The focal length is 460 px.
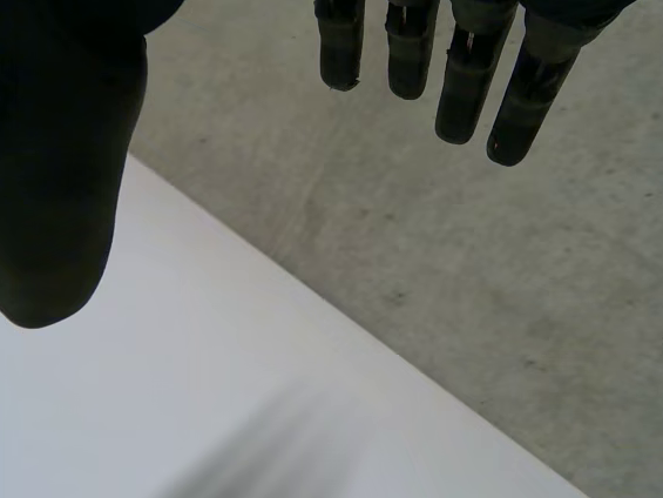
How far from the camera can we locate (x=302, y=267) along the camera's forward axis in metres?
0.748

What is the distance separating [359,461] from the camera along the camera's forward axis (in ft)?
1.486

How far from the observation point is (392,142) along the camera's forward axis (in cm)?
66.9

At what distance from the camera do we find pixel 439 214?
2.160ft

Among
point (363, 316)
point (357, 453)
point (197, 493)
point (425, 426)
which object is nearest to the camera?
point (197, 493)

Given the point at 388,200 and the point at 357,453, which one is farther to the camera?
the point at 388,200

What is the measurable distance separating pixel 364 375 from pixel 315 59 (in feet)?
1.519

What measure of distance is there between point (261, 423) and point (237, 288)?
0.236m

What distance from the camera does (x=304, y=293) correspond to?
2.359ft

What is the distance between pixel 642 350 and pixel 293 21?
0.661 m

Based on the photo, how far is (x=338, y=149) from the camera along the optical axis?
0.701 metres

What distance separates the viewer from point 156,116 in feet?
2.676

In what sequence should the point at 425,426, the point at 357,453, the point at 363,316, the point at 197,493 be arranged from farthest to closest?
the point at 363,316
the point at 425,426
the point at 357,453
the point at 197,493

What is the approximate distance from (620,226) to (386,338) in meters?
0.346

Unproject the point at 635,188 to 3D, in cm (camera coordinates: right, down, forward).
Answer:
(36.9, -7.3, 56.7)

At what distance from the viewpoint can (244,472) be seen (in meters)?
0.375

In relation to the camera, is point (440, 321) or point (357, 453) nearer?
point (357, 453)

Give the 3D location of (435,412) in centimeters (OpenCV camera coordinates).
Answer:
(13.8, 21.7, 61.0)

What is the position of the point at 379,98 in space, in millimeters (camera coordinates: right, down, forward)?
(69, -216, 668)

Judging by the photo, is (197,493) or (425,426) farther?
(425,426)

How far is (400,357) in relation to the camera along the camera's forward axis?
700 millimetres

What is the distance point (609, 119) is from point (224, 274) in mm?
529

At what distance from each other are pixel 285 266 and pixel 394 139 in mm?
264
